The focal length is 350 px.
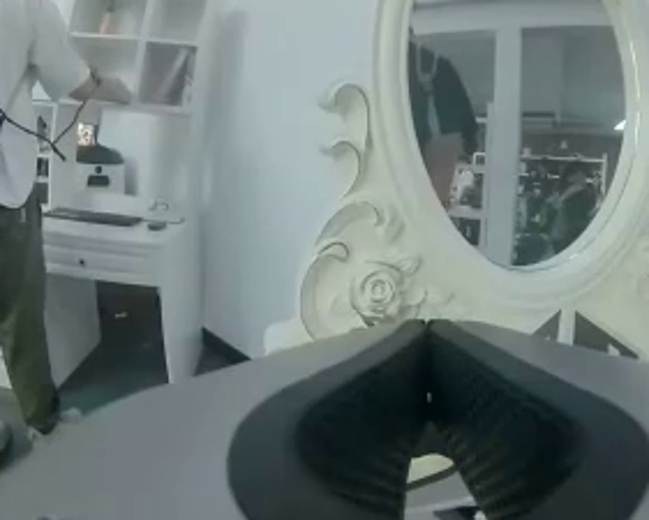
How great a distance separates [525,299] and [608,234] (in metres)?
0.213

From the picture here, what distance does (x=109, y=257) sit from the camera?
4.454ft

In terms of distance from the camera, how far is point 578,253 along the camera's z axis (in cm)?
48.2

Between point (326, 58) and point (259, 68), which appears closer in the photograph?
point (326, 58)

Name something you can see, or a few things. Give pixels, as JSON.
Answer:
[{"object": "oval mirror", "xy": [520, 114]}]

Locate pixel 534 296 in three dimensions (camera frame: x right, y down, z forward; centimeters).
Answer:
(28.8, 6.6, 44.4)

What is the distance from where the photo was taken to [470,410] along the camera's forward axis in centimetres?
9.1

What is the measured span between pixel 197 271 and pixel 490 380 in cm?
196.4

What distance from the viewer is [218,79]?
5.923 feet

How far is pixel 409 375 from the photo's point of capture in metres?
0.106

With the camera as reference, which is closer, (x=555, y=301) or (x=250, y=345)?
(x=555, y=301)

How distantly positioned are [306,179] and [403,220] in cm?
117.3

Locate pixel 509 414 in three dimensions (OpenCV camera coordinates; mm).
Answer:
(39, 37, 72)

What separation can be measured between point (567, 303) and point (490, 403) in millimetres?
489

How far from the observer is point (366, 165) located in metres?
0.373

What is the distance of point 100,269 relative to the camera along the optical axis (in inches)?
53.65

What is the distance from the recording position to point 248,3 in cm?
162.4

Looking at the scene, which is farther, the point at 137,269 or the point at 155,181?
the point at 155,181
